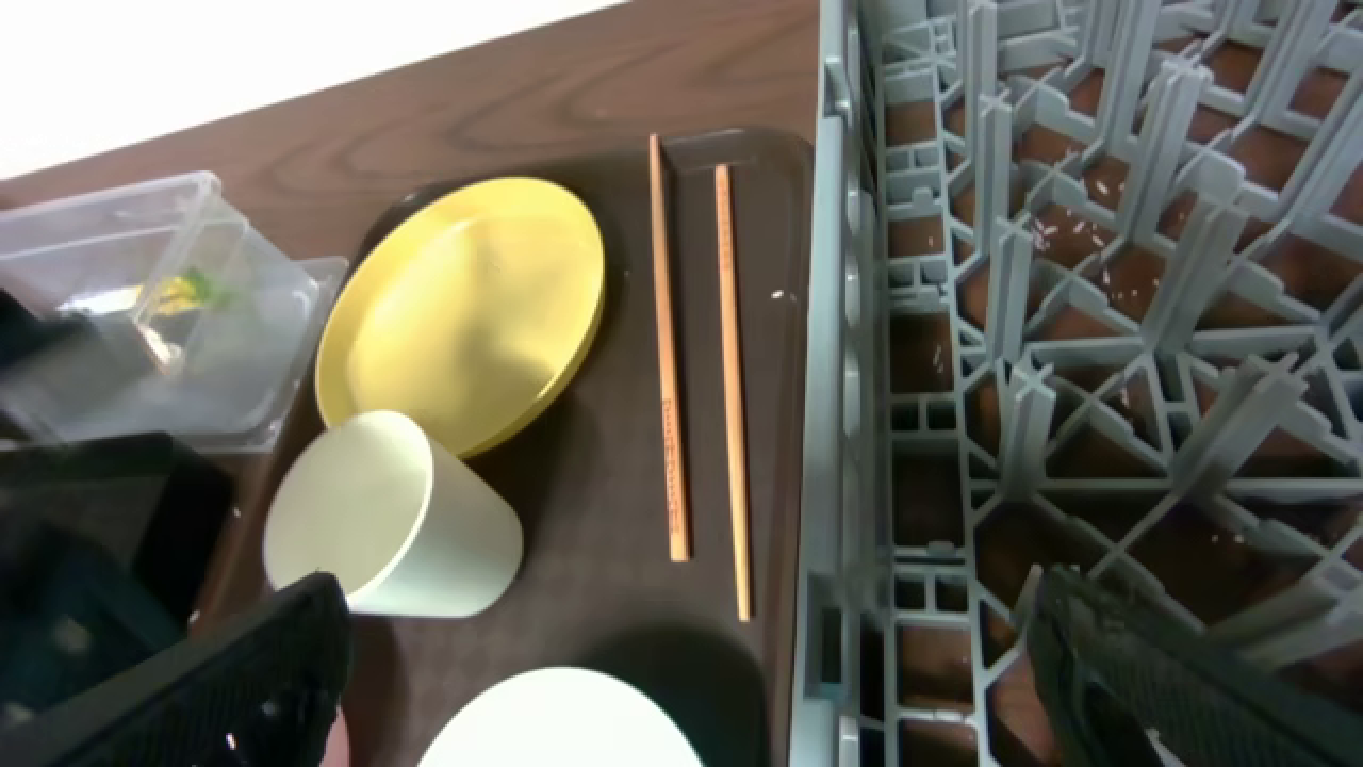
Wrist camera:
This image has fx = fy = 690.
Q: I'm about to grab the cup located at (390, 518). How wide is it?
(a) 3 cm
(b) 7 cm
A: b
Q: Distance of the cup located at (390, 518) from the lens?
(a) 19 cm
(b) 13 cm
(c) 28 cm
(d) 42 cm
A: c
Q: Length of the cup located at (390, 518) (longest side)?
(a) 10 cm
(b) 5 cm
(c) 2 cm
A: a
